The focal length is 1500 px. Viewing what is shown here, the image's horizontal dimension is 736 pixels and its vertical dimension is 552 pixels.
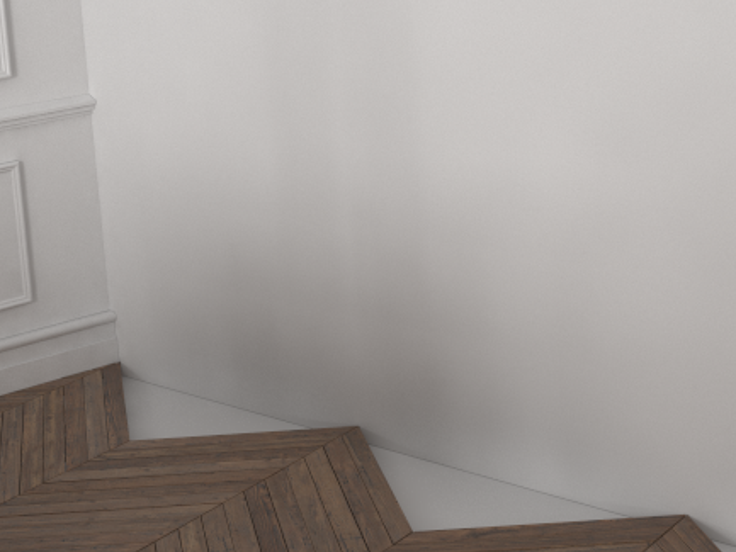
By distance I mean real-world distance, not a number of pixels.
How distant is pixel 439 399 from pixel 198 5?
1174 mm

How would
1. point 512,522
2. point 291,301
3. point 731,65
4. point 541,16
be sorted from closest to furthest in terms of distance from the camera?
point 731,65, point 541,16, point 512,522, point 291,301

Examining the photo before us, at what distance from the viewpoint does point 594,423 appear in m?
3.49

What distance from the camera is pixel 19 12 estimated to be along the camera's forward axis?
4.05 meters

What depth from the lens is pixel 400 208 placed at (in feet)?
12.0

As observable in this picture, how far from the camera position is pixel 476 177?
11.5 ft

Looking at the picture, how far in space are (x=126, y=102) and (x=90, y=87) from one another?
0.48ft

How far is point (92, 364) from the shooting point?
4.42 m

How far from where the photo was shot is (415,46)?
137 inches

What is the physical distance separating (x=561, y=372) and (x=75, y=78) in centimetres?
163

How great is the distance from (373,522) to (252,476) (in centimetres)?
38

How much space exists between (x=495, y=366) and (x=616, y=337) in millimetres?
340

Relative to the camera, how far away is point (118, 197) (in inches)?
168

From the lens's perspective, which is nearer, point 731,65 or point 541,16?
point 731,65

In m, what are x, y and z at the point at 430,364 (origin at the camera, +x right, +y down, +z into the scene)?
(0.15, 0.21, 3.74)

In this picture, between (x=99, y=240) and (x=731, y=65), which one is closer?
(x=731, y=65)

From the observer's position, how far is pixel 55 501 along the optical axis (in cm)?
361

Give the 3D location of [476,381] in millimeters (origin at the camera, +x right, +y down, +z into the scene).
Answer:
(252, 240, 3663)

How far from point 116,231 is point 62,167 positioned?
25cm

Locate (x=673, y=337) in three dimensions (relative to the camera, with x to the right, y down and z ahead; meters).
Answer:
(0.64, 0.12, 3.30)

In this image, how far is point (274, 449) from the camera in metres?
3.83

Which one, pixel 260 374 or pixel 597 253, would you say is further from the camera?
pixel 260 374

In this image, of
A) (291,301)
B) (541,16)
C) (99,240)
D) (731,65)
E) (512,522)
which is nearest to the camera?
(731,65)
